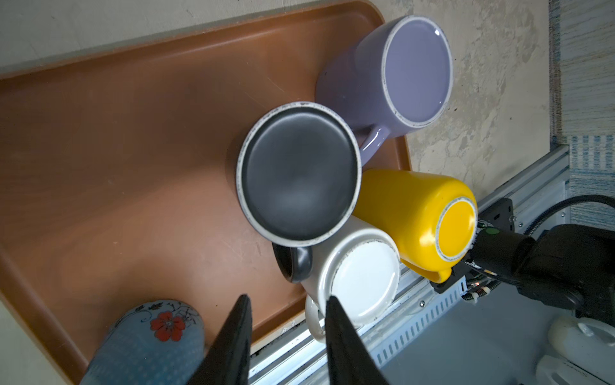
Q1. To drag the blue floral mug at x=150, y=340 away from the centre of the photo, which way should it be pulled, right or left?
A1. left

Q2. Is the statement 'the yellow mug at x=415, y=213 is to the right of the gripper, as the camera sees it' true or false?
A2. true

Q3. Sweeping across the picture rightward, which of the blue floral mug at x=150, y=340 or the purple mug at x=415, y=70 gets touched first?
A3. the blue floral mug

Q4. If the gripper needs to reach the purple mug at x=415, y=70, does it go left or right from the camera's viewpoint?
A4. right

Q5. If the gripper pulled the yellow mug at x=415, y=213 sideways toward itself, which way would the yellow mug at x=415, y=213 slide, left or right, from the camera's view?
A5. left

